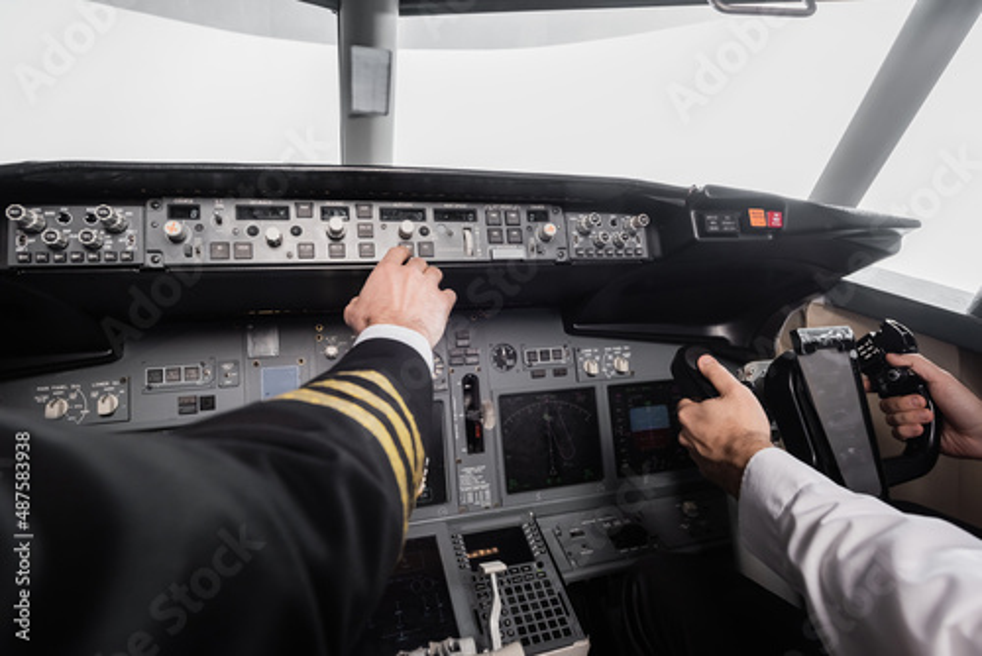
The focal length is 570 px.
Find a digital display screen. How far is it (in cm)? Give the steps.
Location: (550, 438)
Edge pixels: (505, 470), (596, 409)
Size in the image = √((596 - 505)² + (470 - 409)²) = 110 px
Actual size ≈ 18.0 cm
Distance = focal length × actual size / size in the image = 570 × 18.0 / 110 = 93.3 cm
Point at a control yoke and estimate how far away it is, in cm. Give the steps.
Location: (835, 403)
Edge pixels: (684, 346), (939, 446)
Size in the image = √((939 - 684)² + (446 - 346)²) = 274 px
Actual size ≈ 33.8 cm
Distance = focal length × actual size / size in the image = 570 × 33.8 / 274 = 70.3 cm
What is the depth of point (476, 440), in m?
0.91
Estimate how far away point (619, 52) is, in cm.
111.7
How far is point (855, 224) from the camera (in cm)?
79.9
